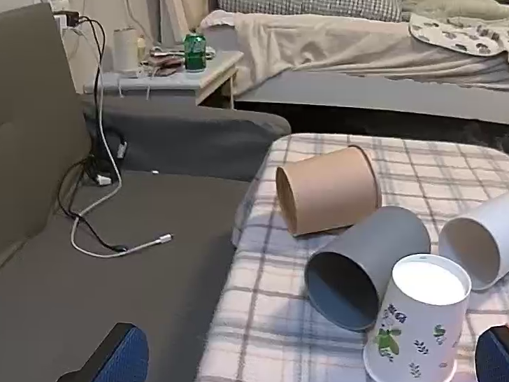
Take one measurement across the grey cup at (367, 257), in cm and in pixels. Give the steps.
Real span ≈ 11.4 cm
Endpoints: (323, 315), (405, 209)
Span in the image = sqrt((405 - 323)^2 + (315 - 209)^2) = 134 px
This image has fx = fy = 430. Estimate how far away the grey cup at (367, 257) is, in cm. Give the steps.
Distance from the camera = focal length * real span / span in the image = 430 * 11.4 / 134 = 36.6 cm
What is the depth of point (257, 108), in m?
1.909
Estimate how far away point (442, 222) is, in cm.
48.4
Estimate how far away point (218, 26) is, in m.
1.578
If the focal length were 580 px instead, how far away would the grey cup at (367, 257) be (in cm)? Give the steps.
Distance from the camera = focal length * real span / span in the image = 580 * 11.4 / 134 = 49.3 cm
